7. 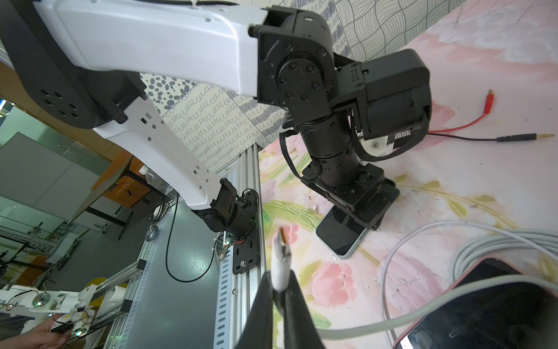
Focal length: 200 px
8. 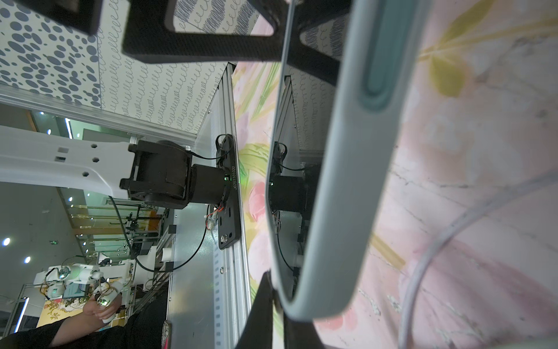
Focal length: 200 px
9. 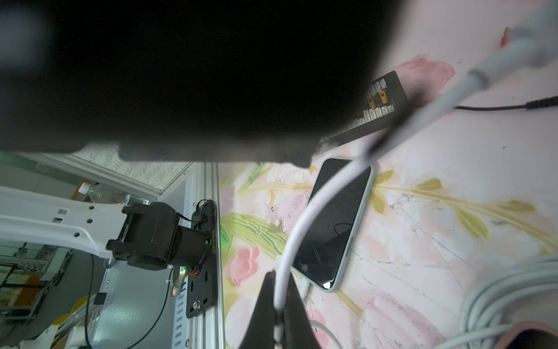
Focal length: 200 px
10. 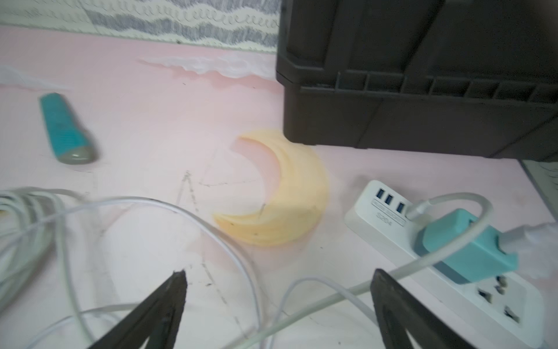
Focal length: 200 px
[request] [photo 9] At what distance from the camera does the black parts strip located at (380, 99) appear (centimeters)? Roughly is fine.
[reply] 26
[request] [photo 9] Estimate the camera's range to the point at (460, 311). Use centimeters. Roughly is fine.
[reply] 15
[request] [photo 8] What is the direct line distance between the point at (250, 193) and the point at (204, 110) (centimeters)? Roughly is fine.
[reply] 42
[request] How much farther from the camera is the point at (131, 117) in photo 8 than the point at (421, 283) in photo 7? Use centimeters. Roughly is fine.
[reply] 34
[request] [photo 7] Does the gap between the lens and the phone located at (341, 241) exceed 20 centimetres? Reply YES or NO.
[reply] YES.
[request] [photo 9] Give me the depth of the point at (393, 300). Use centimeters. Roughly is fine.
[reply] 18
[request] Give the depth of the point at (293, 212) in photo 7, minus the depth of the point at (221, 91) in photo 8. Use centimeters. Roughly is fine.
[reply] -9
